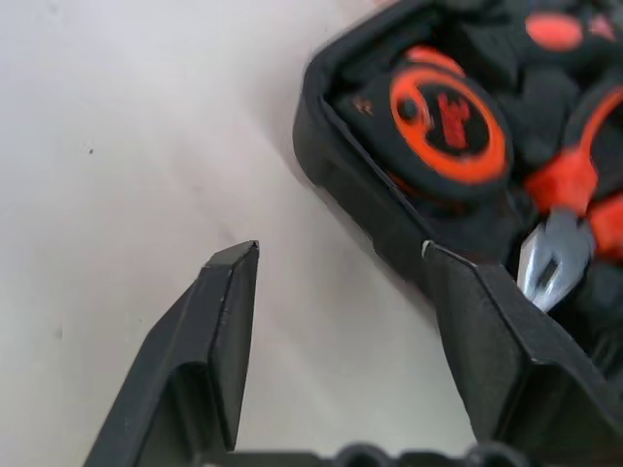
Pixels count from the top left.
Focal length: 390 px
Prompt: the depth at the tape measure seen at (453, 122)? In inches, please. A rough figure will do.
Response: 5 inches.

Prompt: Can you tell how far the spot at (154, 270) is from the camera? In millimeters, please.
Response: 116 millimeters.

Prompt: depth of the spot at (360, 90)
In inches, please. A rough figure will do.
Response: 5 inches.

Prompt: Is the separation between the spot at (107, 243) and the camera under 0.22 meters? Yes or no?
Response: Yes.

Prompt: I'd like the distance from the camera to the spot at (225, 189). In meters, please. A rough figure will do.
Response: 0.13 meters.

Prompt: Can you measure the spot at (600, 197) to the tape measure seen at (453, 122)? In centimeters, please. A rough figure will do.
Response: 7 centimeters.

